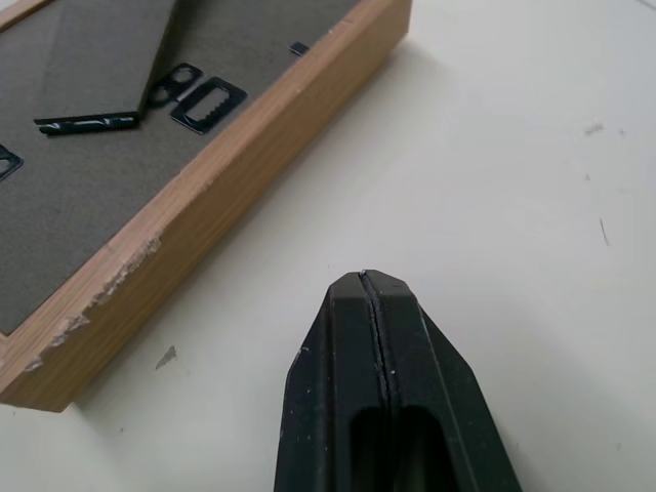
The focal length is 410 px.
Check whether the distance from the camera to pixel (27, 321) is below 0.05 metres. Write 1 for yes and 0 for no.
0
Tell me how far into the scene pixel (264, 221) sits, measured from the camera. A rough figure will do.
0.13 metres.
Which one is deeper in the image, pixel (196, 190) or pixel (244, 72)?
Pixel (244, 72).
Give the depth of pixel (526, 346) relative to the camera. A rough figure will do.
0.10 metres.
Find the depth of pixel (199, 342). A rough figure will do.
0.11 metres.
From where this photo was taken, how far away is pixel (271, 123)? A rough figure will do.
0.12 metres.
